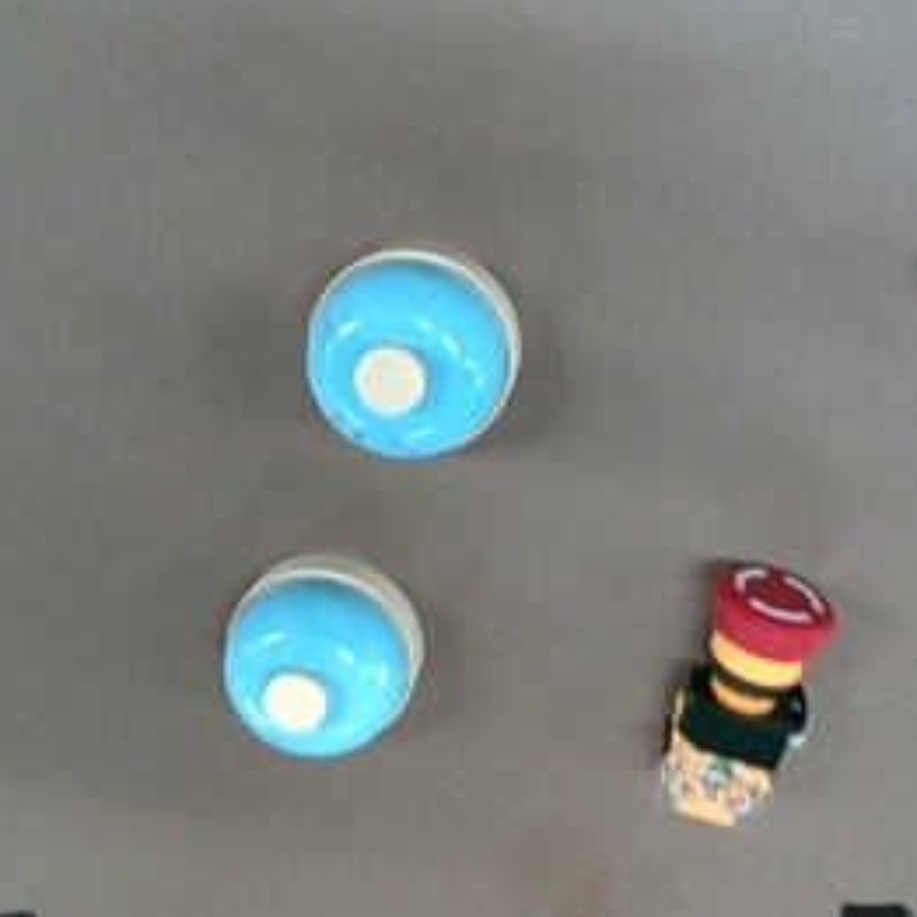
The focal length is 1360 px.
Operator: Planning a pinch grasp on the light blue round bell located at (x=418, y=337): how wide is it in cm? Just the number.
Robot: 5.9
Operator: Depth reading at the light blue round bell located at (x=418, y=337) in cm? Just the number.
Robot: 37.6
